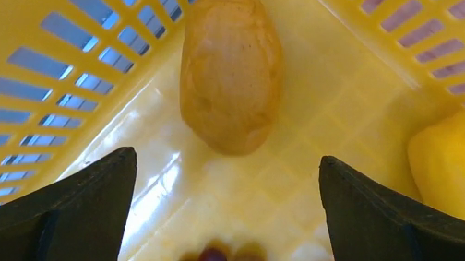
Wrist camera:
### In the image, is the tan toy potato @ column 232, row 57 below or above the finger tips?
Above.

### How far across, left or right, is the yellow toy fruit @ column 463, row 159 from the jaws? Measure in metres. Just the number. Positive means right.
0.119

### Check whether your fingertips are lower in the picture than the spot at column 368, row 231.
Nope.

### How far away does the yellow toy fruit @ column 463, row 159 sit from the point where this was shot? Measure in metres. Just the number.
0.180

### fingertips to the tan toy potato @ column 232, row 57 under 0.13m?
Yep.

